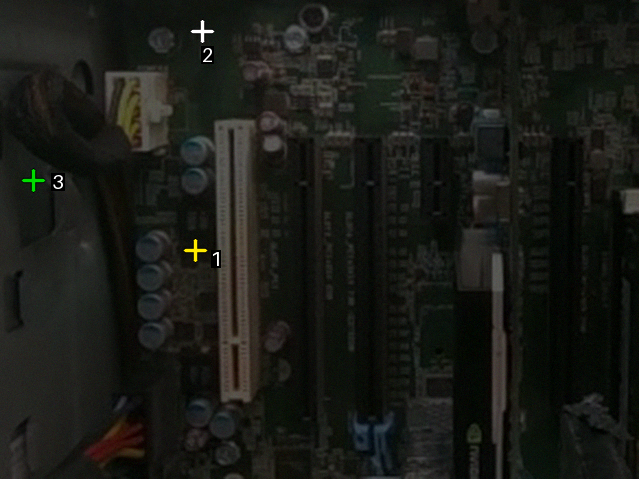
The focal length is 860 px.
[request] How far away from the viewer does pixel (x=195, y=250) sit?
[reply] Its depth is about 11.2 inches.
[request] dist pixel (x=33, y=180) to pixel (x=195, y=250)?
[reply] Looks like 2.4 inches.
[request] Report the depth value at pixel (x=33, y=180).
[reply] Depth: 9.4 inches.
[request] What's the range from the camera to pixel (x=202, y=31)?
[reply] Estimated at 10.7 inches.
